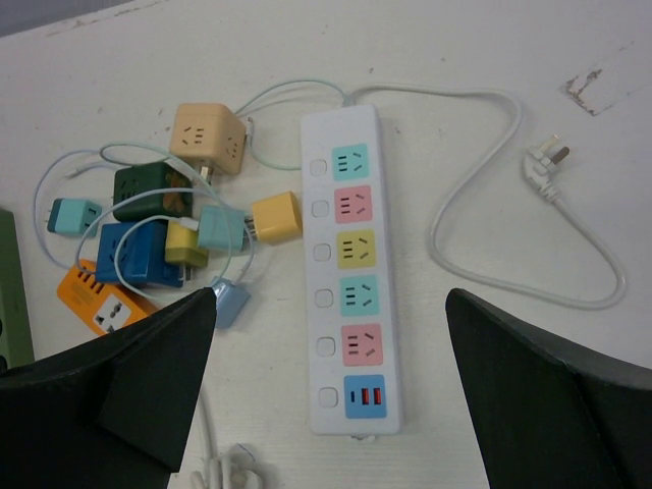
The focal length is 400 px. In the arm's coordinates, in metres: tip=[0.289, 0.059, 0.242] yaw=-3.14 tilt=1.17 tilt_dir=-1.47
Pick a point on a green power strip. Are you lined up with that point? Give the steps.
Green power strip: at (16, 351)
Spot straight below the gripper: (388, 335)
Gap right in the image ≈ -0.399 m
Gap up in the image ≈ -0.011 m
Image right, in the arm's axes = (cos(yaw), sin(yaw)) = (cos(-3.14), sin(-3.14)) = (-1.000, -0.002)
Image up, in the arm's axes = (-sin(yaw), cos(yaw)) = (0.002, -1.000)
Move = gap right × image right + gap up × image up = -0.399 × (-1.000, -0.002) + (-0.011) × (0.002, -1.000) = (0.399, 0.012) m
Goal = tip + move = (0.289, 0.059) + (0.399, 0.012) = (0.688, 0.071) m
Length of the move = √(0.399² + 0.012²) = 0.399 m
Lined up (within 0.02 m)? 0.399 ≥ 0.02, so no
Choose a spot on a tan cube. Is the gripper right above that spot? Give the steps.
Tan cube: at (207, 132)
Spot straight below the gripper: (388, 335)
Gap right in the image ≈ -0.165 m
Gap up in the image ≈ 0.193 m
Image right, in the arm's axes = (cos(yaw), sin(yaw)) = (cos(-3.14), sin(-3.14)) = (-1.000, -0.002)
Image up, in the arm's axes = (-sin(yaw), cos(yaw)) = (0.002, -1.000)
Move = gap right × image right + gap up × image up = -0.165 × (-1.000, -0.002) + 0.193 × (0.002, -1.000) = (0.165, -0.193) m
Goal = tip + move = (0.289, 0.059) + (0.165, -0.193) = (0.454, -0.134) m
Length of the move = √(0.165² + (-0.193)²) = 0.254 m
Lined up (within 0.02 m)? 0.254 ≥ 0.02, so no
